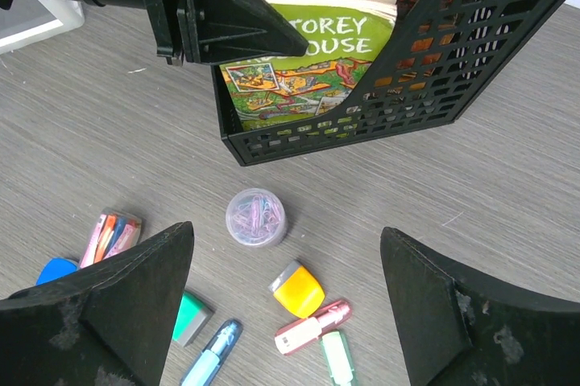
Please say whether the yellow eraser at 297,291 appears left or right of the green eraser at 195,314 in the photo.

Right

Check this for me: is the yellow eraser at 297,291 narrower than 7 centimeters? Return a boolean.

True

